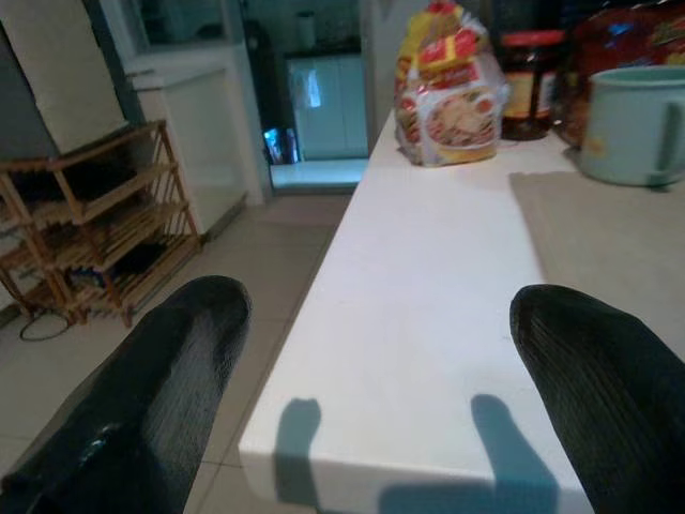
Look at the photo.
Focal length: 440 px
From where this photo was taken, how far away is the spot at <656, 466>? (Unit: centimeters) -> Depth: 5.9 centimeters.
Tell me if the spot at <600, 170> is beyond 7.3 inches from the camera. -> Yep.
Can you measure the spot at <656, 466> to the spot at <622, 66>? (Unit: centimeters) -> Looks like 44.8 centimeters.
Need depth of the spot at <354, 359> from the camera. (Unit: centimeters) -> Depth: 21.3 centimeters.
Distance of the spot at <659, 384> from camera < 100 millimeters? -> Yep.
